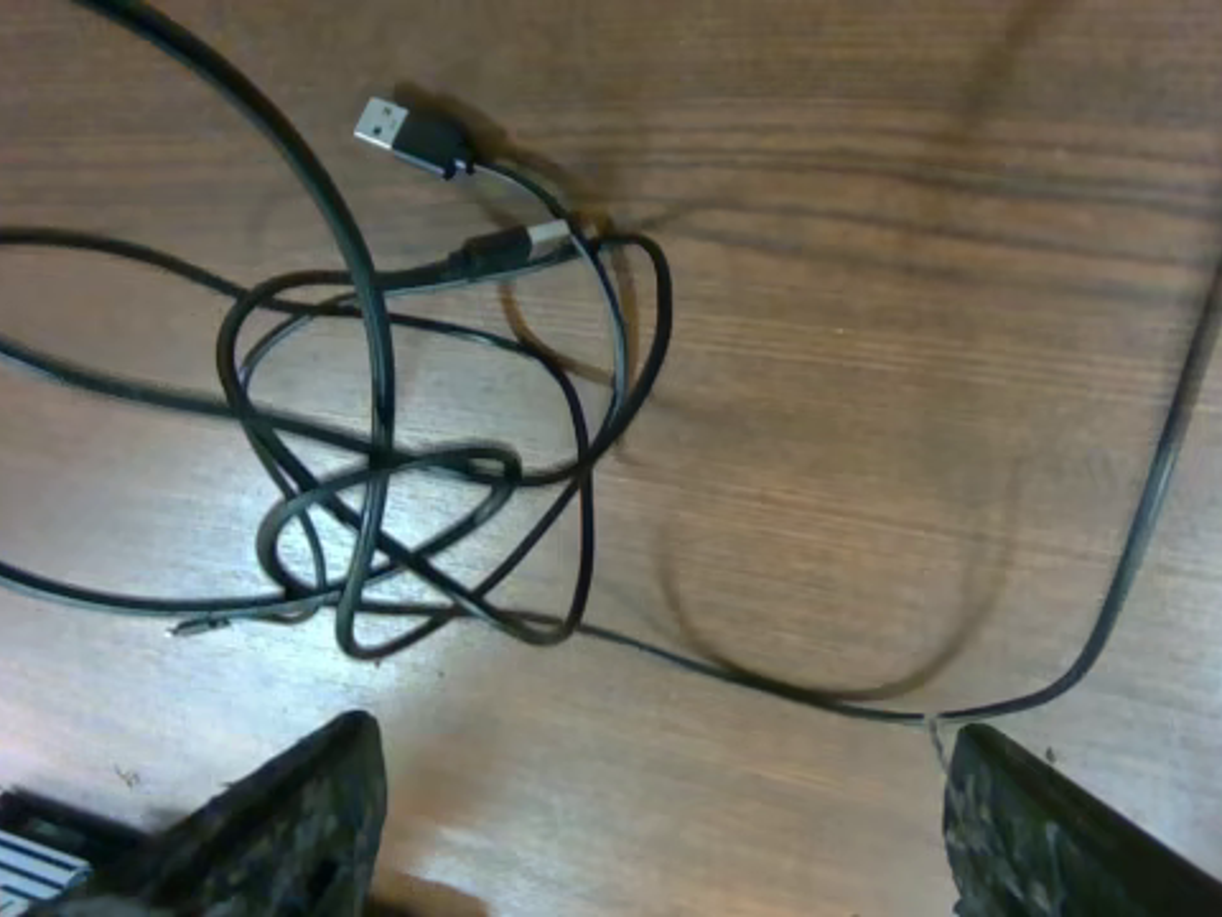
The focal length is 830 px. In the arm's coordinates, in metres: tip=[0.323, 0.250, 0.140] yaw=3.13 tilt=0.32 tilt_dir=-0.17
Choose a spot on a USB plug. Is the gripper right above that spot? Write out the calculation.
USB plug: at (428, 138)
Where the gripper would land: (846, 394)
Error right in the picture ≈ -0.120 m
Error up in the picture ≈ 0.064 m
Picture right, in the arm's axes = (cos(yaw), sin(yaw)) = (cos(3.13), sin(3.13)) = (-1.000, 0.012)
Picture up, in the arm's axes = (-sin(yaw), cos(yaw)) = (-0.012, -1.000)
Move = error right × picture right + error up × picture up = -0.120 × (-1.000, 0.012) + 0.064 × (-0.012, -1.000) = (0.119, -0.065) m
Target = tip + move = (0.323, 0.250) + (0.119, -0.065) = (0.442, 0.185) m
Distance to move = √(0.119² + (-0.065)²) = 0.136 m
Lined up (within 0.02 m)? 0.136 ≥ 0.02, so no
